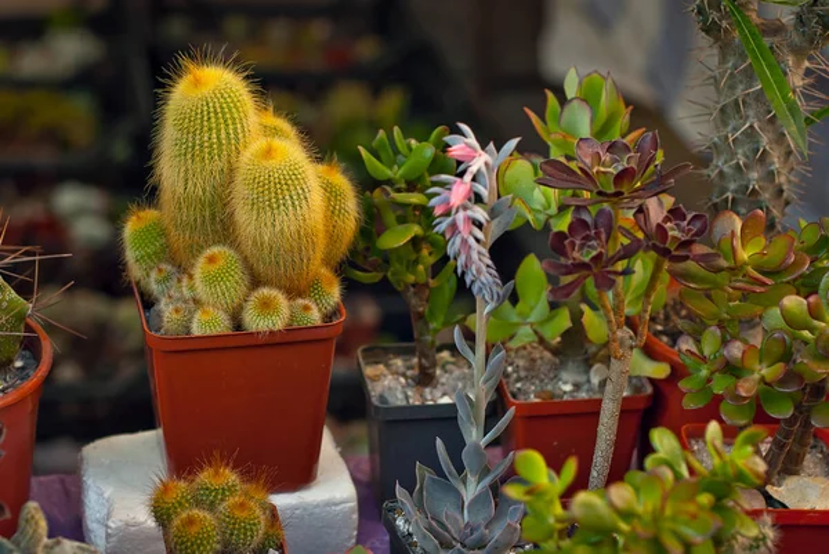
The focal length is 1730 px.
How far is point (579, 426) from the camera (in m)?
0.93
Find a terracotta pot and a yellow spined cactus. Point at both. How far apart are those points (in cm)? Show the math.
Terracotta pot: pixel (243, 399), depth ≈ 89.5 cm
Yellow spined cactus: pixel (201, 151), depth ≈ 87.9 cm
Offset across the image ≈ 12.9 cm
Depth offset = 89.5 − 87.9 = 1.6 cm
Total distance = √(offset across the image² + depth offset²) = √(12.9² + 1.6²) = 13.0 cm
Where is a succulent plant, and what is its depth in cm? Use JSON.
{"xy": [408, 235], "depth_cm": 90.8}
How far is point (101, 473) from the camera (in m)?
0.94
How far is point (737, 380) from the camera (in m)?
0.82
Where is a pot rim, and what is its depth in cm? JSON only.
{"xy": [235, 335], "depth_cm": 87.3}
